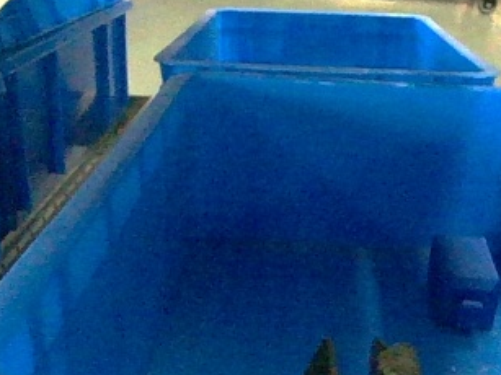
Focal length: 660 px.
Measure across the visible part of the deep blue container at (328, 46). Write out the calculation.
Real span ≈ 31.9 cm
Endpoints: (172, 44), (467, 48)
Apparent span = √((467 - 172)² + (48 - 44)²) = 295 px
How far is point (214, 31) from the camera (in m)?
0.932
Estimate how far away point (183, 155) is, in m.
0.520
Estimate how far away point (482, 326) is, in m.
0.496
